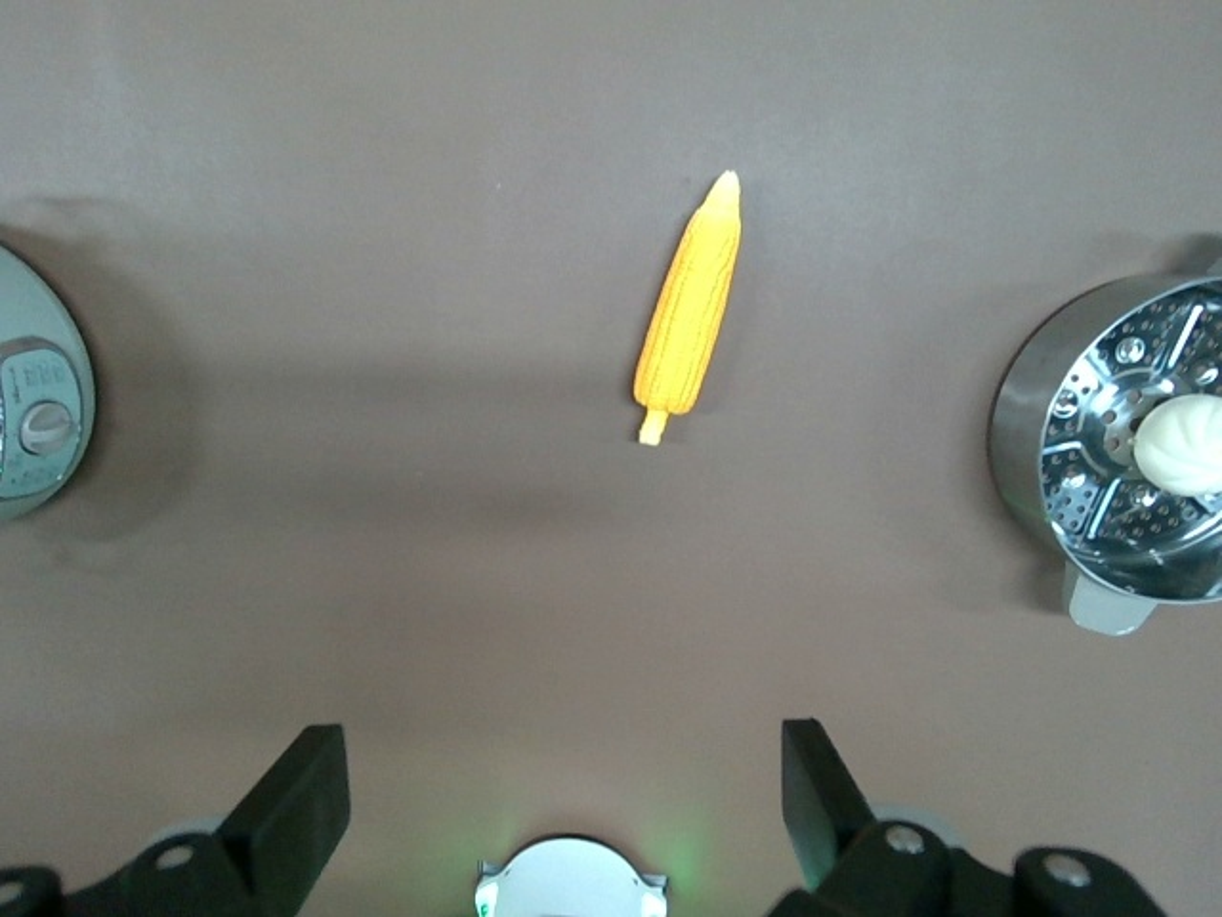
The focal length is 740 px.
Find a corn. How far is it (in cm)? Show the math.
Location: (684, 325)
Edges: (646, 444), (736, 174)
Size in pixels = √((736 − 646)² + (444 − 174)²) = 285 px
Physical size ≈ 21.0 cm
Distance = focal length × physical size / size in pixels = 740 × 21.0 / 285 = 54.5 cm
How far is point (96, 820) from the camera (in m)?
0.730
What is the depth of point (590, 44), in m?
0.537
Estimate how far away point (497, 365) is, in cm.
60.0
